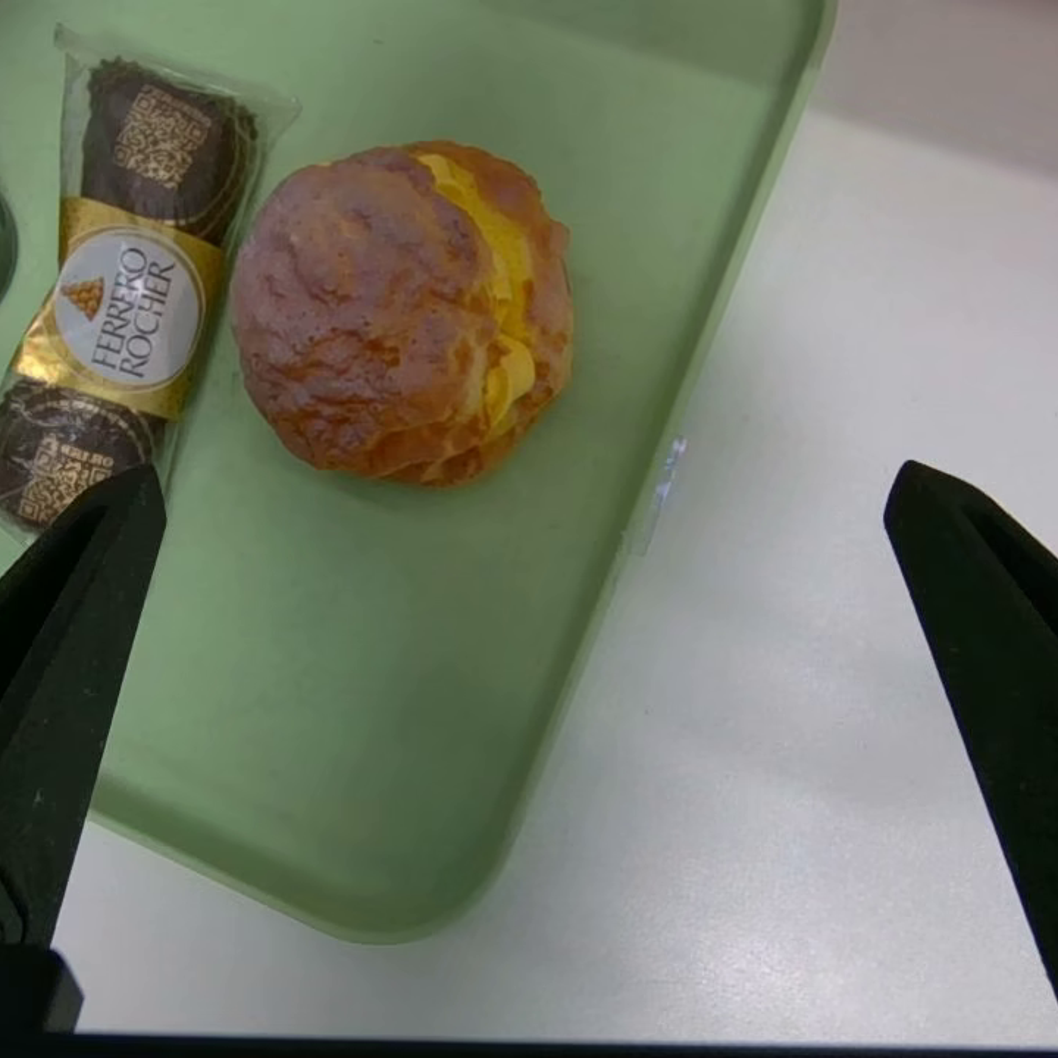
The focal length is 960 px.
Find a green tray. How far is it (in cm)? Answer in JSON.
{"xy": [369, 614], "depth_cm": 23.9}
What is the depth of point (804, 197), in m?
0.230
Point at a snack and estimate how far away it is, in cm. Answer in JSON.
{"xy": [403, 313], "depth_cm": 18.3}
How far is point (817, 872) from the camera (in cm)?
22.2
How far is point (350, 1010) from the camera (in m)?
0.237
